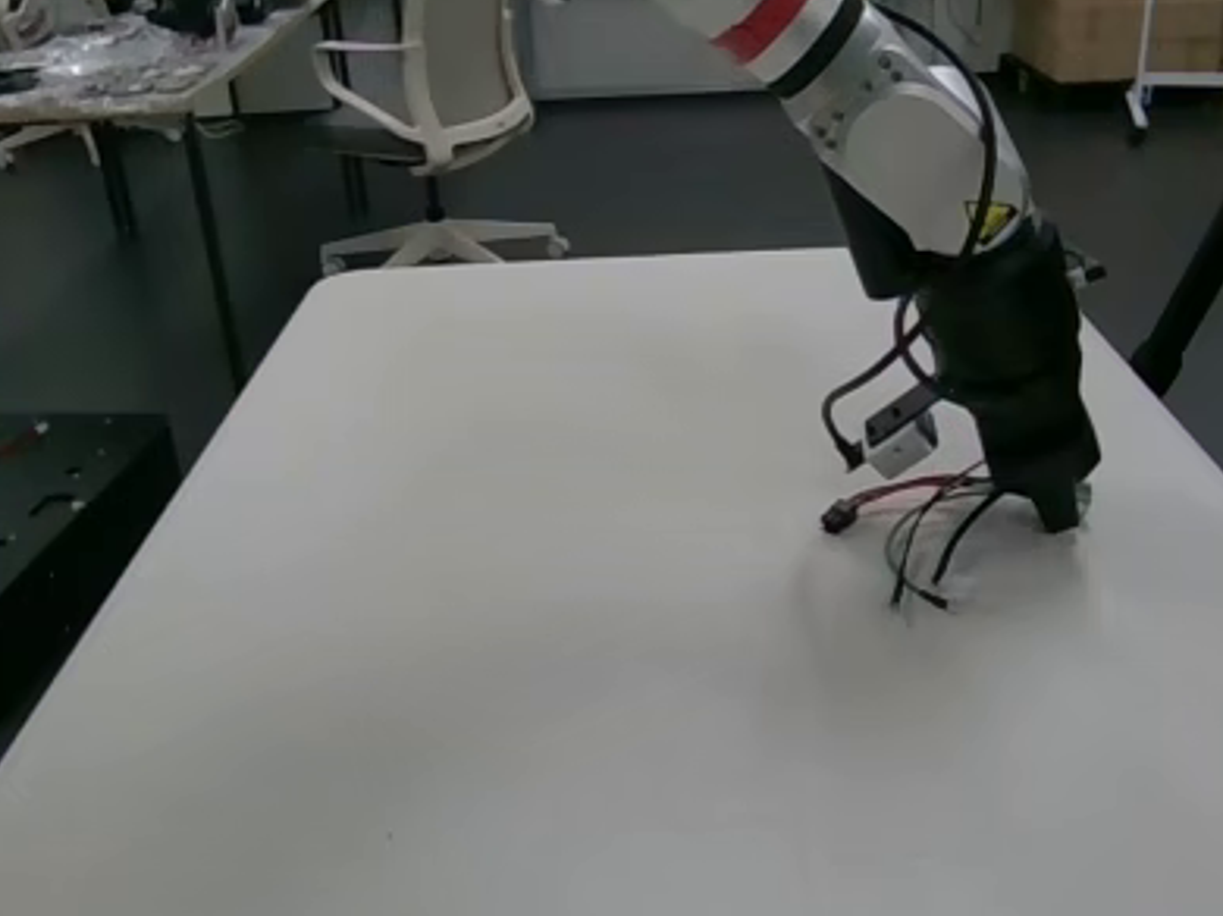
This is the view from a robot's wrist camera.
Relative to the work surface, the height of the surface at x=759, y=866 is 0 millimeters.
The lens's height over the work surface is 408 millimeters.
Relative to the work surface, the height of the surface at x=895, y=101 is 272 millimeters.
